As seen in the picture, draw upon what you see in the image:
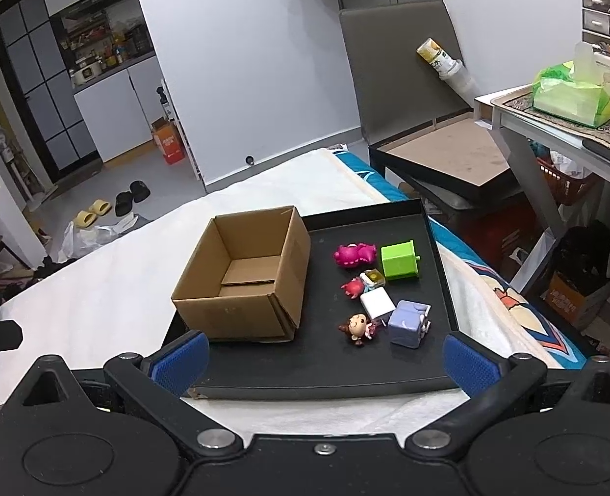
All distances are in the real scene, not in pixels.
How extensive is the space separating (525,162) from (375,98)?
550 mm

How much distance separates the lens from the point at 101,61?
237.9cm

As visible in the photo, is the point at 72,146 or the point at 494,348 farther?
the point at 72,146

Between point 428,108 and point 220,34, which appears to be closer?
point 428,108

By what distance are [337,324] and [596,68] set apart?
19.80 inches

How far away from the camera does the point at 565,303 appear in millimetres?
738

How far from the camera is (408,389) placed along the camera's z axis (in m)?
0.393

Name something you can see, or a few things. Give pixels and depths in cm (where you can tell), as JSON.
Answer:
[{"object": "lavender cube", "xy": [408, 322], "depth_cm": 42.9}, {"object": "white block", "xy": [377, 303], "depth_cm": 49.4}, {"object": "green cube", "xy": [399, 260], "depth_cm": 51.1}, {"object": "open cardboard box", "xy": [243, 287]}, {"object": "magenta animal toy", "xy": [354, 254], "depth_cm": 56.7}, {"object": "black tray", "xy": [368, 367], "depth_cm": 44.2}]

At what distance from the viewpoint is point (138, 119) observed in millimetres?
2594

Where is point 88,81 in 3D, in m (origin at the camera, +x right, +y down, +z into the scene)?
(-1.726, -1.297, 2.297)

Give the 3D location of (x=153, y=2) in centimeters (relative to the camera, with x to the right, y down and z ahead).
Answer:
(-69.3, -108.6, 126.0)

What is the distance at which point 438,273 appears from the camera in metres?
0.529

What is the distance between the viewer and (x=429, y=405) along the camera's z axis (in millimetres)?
380

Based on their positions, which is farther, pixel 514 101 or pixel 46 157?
pixel 46 157

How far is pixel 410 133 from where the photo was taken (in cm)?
93.1

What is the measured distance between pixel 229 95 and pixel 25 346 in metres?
1.426

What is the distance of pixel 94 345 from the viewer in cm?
59.3

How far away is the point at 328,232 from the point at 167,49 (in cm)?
134.0
